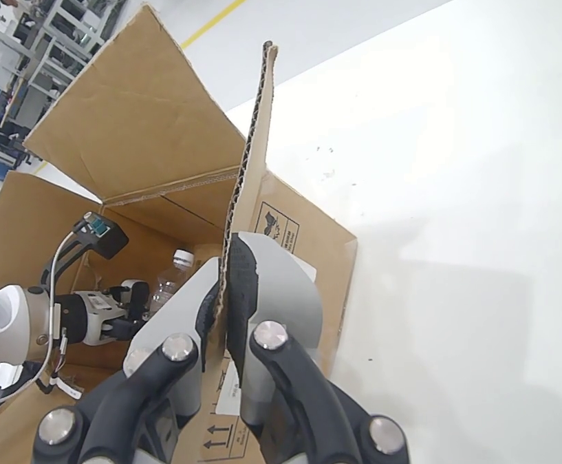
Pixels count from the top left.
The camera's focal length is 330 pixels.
Prompt: From this vantage point, how far off is pixel x=516, y=43?
(A) 2.8 metres
(B) 0.3 metres
(C) 1.4 metres
(D) 0.7 metres
Response: (B) 0.3 metres

Prompt: I need to know if pixel x=322, y=5 is closer than 0.8 metres to the camera.
(A) Yes
(B) No
Response: (B) No

Prompt: what's the gap in depth from pixel x=392, y=285 to pixel x=228, y=2
(A) 2.0 metres
(B) 3.0 metres
Response: (A) 2.0 metres

Prompt: Calculate the distance from pixel x=5, y=76 to pixel x=322, y=5.
(A) 1.6 metres
(B) 5.1 metres
(C) 2.9 metres
Response: (B) 5.1 metres

Prompt: Tell me how far it is between pixel x=241, y=6 and pixel x=392, y=285.
(A) 1.4 metres
(B) 2.4 metres
(C) 0.8 metres
(D) 4.2 metres
Response: (B) 2.4 metres

